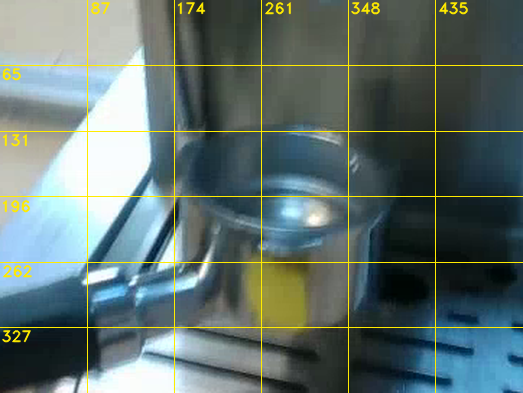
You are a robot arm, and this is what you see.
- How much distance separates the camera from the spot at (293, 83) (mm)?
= 360
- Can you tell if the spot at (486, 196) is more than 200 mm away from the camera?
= Yep
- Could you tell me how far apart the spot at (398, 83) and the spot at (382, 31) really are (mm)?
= 23
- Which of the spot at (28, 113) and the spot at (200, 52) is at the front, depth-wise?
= spot at (200, 52)
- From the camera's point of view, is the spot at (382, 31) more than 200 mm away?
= Yep
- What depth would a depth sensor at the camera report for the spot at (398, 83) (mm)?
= 346
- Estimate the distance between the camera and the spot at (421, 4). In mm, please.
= 323
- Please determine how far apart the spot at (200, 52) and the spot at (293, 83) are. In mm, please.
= 41
